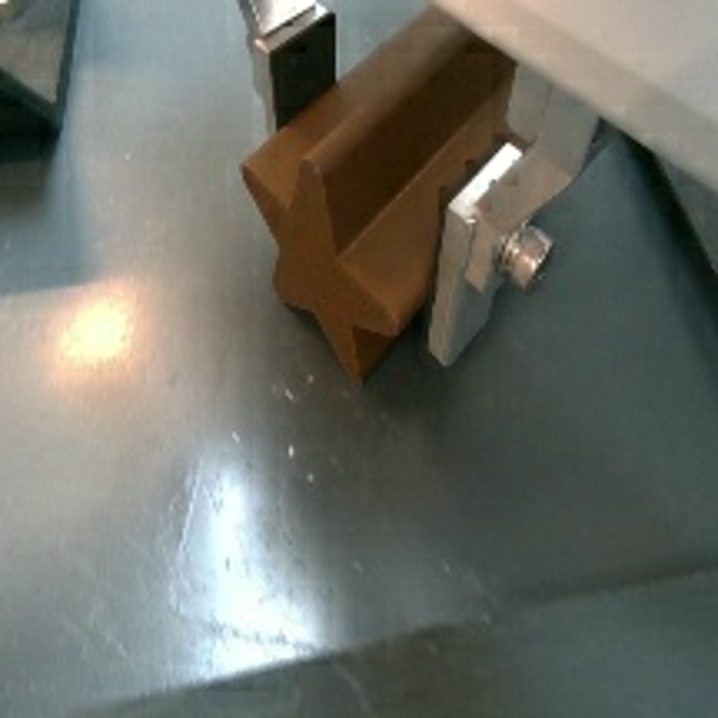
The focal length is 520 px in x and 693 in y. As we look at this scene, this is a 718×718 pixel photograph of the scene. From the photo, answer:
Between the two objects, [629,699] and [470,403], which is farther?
[470,403]

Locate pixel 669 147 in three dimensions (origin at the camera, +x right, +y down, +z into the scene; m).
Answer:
(0.039, -0.020, 0.065)

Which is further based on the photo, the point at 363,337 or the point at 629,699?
the point at 363,337

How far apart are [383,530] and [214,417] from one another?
51mm

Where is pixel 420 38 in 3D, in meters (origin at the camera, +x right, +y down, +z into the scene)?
(0.016, -0.064, 0.136)

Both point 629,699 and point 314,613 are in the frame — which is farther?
point 314,613

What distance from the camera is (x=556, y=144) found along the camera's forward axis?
0.10m

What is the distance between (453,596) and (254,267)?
0.303 feet

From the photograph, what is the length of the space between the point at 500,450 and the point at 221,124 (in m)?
0.13

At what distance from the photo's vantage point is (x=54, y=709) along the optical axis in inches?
4.42

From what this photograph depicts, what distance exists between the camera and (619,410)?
147 mm

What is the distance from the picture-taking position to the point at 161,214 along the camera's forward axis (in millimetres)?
169

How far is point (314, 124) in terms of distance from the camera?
0.14 meters

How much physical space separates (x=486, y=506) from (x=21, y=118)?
0.17 m

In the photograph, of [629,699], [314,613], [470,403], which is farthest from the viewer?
[470,403]

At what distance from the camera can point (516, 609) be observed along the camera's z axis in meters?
0.12

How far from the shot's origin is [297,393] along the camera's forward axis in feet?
0.48

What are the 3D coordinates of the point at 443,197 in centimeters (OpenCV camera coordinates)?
(2.1, -3.0, 12.7)

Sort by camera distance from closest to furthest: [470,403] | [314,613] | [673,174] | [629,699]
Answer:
[629,699] → [314,613] → [470,403] → [673,174]

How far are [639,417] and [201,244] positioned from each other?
0.14m

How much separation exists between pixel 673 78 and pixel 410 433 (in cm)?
9.3

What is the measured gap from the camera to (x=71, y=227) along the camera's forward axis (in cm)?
16.5

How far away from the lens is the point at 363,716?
97 mm
